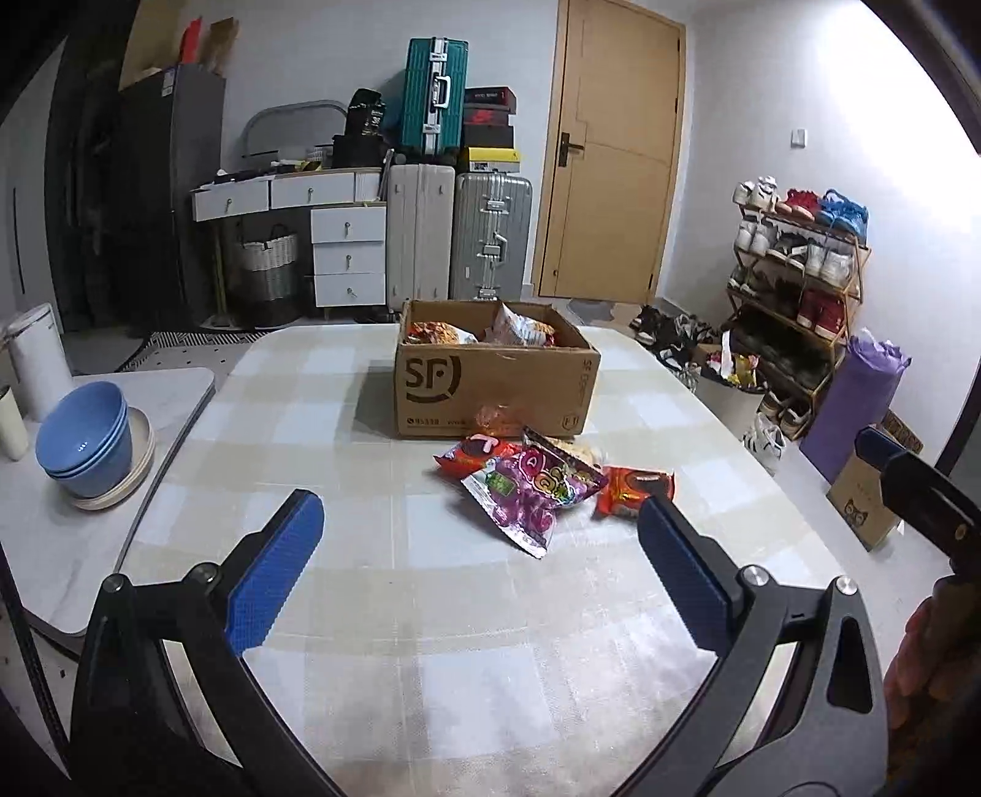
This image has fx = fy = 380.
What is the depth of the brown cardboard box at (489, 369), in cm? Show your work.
Physical size ~ 20.0 cm
Edges: (395, 368), (596, 371)
Size in the image = sqrt((596 - 395)**2 + (371 - 368)**2) = 201 px
Depth = focal length * physical size / size in the image = 380 * 20.0 / 201 = 37.8 cm
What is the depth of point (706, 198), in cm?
183.1
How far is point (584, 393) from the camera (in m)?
0.386
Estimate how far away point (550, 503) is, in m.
0.300
